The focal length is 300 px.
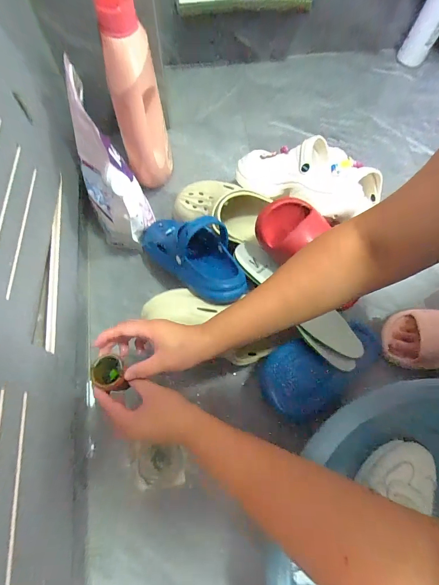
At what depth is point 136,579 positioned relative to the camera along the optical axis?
433mm

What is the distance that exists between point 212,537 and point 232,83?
3.678 feet

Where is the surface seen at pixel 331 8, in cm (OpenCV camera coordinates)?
(30.2, -76.5, 85.3)

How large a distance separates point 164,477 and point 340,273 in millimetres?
426

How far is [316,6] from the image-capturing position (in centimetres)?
81.7

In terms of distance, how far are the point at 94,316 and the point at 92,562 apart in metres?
0.397

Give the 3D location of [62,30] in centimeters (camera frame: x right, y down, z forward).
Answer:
(-26.2, -43.5, 51.7)

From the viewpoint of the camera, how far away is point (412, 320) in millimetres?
571

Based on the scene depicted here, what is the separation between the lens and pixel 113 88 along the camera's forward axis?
53.2 cm

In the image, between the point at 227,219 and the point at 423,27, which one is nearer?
the point at 227,219

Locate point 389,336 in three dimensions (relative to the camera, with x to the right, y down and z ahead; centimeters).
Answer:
(32.7, 8.7, 57.7)

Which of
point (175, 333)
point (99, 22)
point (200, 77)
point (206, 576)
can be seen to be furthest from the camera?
point (200, 77)

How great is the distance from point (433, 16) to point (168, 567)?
1365 mm

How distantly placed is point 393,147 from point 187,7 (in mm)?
620

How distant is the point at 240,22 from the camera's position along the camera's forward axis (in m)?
0.822

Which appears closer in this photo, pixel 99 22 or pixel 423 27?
pixel 99 22

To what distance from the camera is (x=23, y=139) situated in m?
0.508

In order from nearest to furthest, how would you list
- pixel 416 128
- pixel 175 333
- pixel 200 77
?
pixel 175 333
pixel 416 128
pixel 200 77

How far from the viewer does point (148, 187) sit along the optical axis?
69.0cm

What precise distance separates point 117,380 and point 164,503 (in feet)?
0.877

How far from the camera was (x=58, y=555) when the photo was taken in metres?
0.422

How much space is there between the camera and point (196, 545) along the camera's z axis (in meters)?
0.452

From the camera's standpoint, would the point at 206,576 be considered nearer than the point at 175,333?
No
